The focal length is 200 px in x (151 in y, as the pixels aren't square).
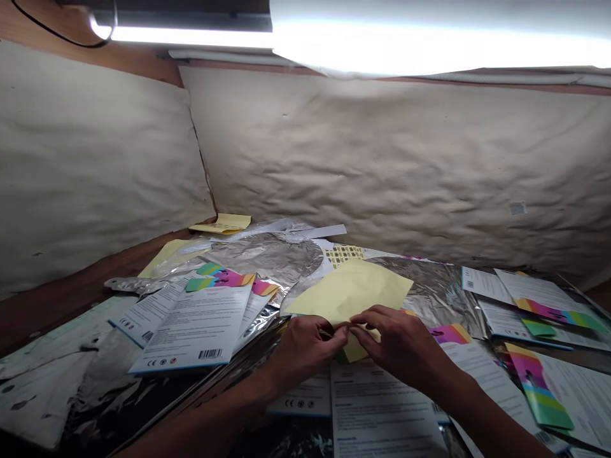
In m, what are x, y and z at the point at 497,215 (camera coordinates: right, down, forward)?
(0.471, -0.046, 0.431)

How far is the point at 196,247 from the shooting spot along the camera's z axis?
607mm

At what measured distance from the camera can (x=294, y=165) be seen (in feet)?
1.79

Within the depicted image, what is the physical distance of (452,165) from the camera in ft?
1.32

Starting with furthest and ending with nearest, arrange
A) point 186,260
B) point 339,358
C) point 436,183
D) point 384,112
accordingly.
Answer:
point 186,260 > point 436,183 > point 384,112 > point 339,358

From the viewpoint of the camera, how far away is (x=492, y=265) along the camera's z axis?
1.729 ft

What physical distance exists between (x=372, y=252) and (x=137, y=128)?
69.5cm

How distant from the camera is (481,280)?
1.525ft

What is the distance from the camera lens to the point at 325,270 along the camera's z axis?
20.95 inches

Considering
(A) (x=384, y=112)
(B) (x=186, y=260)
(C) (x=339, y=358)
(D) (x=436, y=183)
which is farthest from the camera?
(B) (x=186, y=260)

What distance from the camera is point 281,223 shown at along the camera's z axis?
68.8 centimetres

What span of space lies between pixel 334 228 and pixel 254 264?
0.864 ft

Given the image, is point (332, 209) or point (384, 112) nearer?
point (384, 112)

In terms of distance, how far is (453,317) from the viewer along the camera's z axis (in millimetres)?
399

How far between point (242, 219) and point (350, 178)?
0.42 metres

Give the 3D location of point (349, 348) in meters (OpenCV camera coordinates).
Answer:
(0.067, 0.239, 0.296)

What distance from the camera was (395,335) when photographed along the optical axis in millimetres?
221

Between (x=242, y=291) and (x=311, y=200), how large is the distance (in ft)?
1.18

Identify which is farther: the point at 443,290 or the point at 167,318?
the point at 443,290

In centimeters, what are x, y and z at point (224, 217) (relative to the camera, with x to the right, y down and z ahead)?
(-28.8, -5.7, 77.0)

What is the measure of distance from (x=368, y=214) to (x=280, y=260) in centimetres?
30.4

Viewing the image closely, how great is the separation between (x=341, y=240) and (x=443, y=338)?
0.40m
